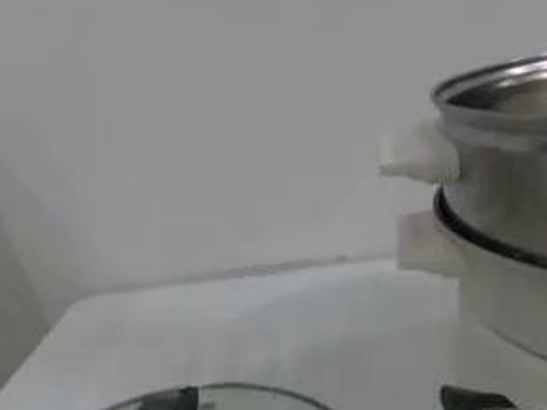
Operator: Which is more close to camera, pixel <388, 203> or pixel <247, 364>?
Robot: pixel <247, 364>
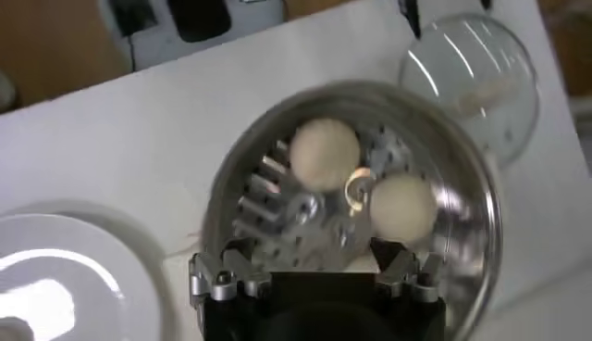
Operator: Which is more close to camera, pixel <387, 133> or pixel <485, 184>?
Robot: pixel <485, 184>
